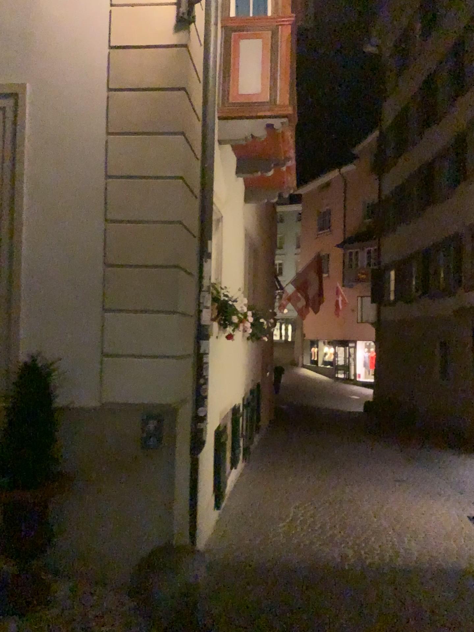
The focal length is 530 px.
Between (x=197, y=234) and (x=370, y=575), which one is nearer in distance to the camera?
(x=197, y=234)

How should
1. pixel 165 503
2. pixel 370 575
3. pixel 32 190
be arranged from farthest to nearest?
pixel 370 575 > pixel 32 190 > pixel 165 503

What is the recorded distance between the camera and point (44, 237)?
378cm

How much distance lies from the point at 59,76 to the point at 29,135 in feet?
1.57

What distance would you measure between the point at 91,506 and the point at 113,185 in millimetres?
2231

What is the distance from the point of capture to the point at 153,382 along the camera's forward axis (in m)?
3.66

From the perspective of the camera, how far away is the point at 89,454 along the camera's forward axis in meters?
3.62

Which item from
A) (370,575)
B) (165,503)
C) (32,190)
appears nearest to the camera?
(165,503)

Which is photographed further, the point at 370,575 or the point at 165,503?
the point at 370,575

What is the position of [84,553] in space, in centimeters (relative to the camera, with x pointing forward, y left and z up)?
(359, 103, -166)

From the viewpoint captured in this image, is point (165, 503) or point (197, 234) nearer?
point (165, 503)

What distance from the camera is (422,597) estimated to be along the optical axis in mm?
3949

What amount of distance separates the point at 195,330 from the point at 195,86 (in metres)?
1.84

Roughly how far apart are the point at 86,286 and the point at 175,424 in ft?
3.79

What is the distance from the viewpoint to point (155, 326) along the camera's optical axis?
3664 millimetres

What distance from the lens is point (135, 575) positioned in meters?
3.51

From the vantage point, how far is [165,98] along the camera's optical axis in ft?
12.2

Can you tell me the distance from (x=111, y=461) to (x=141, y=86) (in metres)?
2.63

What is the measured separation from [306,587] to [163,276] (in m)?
2.62

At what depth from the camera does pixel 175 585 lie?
3307 mm

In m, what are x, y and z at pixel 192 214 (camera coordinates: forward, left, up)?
(3.68, 0.30, 0.66)

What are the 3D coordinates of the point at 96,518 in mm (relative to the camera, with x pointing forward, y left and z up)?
(3596, 951, -1426)

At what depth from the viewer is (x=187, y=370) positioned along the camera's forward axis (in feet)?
12.0
